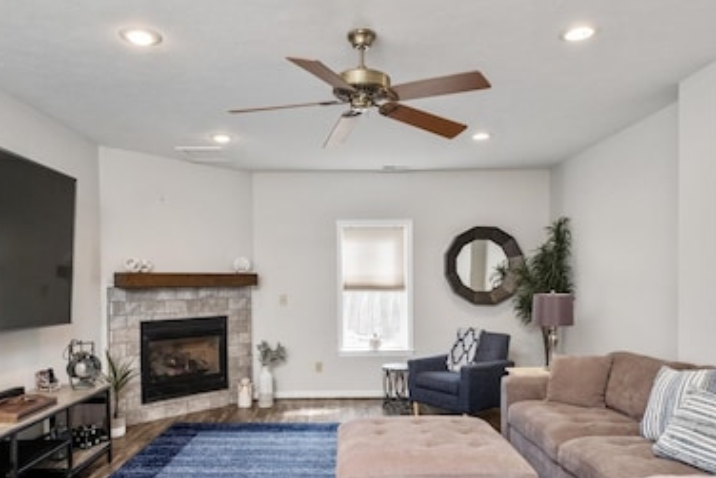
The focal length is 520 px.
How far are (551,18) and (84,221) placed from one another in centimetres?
386

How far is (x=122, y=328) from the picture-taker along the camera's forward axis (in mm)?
4710

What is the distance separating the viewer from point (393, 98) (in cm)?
262

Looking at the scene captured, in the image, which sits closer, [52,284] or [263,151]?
[52,284]

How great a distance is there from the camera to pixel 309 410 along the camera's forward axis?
5193 millimetres

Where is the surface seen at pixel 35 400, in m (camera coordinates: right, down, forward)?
(-1.90, 0.95, 2.92)

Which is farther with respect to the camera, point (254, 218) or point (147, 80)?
point (254, 218)

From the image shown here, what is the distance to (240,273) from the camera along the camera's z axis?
5.58m

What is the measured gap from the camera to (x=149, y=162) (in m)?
5.10

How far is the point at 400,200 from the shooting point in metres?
6.08

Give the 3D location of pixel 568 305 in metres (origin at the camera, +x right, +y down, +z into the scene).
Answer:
(1.77, 0.58, 4.47)

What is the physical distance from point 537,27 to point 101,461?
392 centimetres

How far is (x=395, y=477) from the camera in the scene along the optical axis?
7.64 feet

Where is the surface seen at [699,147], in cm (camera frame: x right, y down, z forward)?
(206, -53, 334)

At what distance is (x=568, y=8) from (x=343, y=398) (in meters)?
4.39

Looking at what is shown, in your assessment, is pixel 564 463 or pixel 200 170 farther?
pixel 200 170

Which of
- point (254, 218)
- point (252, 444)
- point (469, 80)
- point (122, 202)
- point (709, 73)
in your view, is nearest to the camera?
point (469, 80)

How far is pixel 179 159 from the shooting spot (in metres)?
5.28

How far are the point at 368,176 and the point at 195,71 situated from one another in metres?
3.13

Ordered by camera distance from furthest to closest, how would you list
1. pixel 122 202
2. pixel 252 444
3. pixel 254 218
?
pixel 254 218 > pixel 122 202 > pixel 252 444

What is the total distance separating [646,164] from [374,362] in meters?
3.26

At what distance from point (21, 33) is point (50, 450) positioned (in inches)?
90.0

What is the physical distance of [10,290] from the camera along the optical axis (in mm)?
2995
